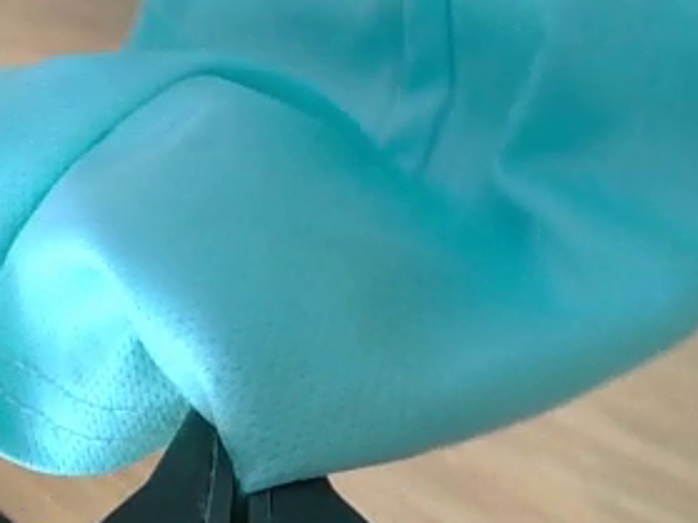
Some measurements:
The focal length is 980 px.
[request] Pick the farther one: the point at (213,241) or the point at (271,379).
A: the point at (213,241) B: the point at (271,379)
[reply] A
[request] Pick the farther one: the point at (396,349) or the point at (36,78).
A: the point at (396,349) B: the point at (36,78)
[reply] B
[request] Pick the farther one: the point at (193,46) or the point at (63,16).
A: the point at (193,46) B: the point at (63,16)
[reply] B
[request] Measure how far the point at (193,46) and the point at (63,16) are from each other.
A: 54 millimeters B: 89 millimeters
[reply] B
